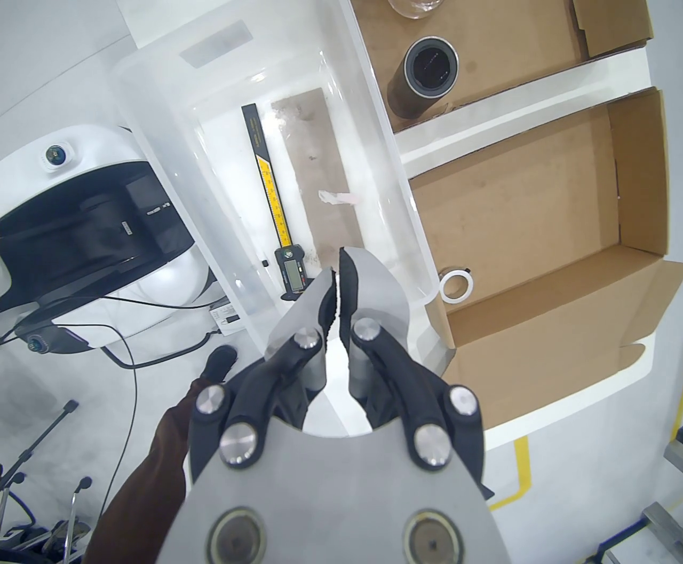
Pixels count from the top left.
true distance the caliper located at (277,212) to the point at (518,265): 33.8 cm
depth reading for the caliper located at (277,212): 30.6 cm
the point at (68,166) or the point at (271,253) nearer camera: the point at (271,253)
camera range to the point at (450,413): 6.7 cm
nearer the camera, the point at (222,327) or the point at (390,407): the point at (390,407)
the point at (293,300) camera range: 34.7 cm
